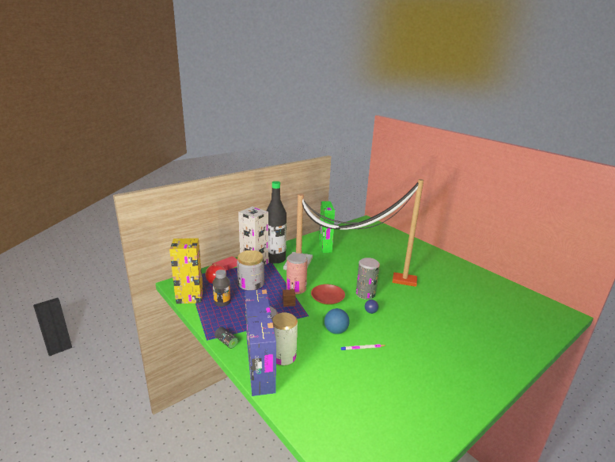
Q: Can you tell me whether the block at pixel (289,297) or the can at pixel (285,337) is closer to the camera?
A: The can.
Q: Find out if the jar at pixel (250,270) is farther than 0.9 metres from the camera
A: Yes.
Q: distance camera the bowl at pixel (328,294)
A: 1.33 metres.
